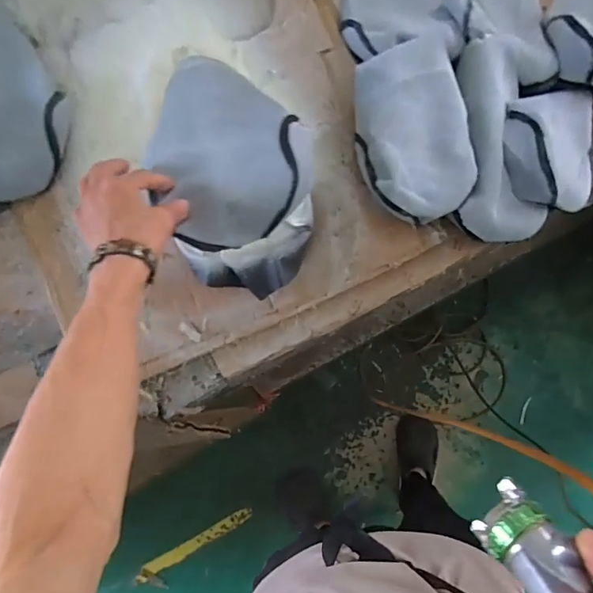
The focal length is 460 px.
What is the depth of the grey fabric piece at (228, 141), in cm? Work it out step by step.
Opposite edges: (215, 59), (215, 251)
Actual size: about 23.9 cm
Apparent size = 251 - 59 = 192 px
Distance from the camera = focal length * actual size / apparent size = 460 * 23.9 / 192 = 57.3 cm
